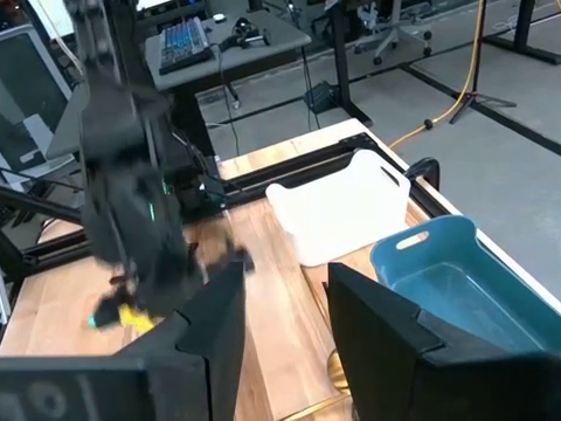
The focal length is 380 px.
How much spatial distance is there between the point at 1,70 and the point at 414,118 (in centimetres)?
228.3

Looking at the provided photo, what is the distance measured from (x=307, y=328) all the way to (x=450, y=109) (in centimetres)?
233.5

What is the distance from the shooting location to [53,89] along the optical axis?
1788 millimetres

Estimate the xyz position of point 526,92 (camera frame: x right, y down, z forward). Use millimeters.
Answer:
(1513, -726, 2427)

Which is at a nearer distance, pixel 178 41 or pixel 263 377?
pixel 263 377

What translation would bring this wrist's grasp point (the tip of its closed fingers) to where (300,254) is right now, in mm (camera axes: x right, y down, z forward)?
(27, 48, 464)

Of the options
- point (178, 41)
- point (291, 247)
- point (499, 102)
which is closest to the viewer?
point (291, 247)

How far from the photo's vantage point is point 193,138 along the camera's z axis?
1084mm

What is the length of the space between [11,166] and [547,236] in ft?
8.042

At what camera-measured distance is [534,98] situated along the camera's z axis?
2351 mm

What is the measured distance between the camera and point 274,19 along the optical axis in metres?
1.180

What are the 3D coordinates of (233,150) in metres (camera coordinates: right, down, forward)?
(-0.333, -0.418, 2.623)

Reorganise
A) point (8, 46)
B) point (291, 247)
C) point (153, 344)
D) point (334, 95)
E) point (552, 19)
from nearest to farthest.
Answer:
1. point (153, 344)
2. point (291, 247)
3. point (8, 46)
4. point (334, 95)
5. point (552, 19)

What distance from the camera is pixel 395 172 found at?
0.602 metres

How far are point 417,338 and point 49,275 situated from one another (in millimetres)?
791

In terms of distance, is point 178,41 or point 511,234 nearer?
point 178,41

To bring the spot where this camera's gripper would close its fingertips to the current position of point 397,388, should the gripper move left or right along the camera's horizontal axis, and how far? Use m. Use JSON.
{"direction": "right", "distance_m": 0.017}

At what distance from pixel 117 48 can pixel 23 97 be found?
1755 mm

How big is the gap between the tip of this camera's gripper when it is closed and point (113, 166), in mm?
299

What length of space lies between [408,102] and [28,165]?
2.364 m

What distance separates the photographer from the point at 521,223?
1.653m

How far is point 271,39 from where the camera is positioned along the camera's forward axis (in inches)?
41.39

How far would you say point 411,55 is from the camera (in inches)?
126.78

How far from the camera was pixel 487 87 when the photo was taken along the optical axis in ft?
8.472

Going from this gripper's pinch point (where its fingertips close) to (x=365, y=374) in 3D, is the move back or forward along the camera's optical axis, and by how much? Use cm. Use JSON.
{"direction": "back", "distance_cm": 3.0}

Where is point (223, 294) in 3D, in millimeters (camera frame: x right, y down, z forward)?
(-12, 18, 82)
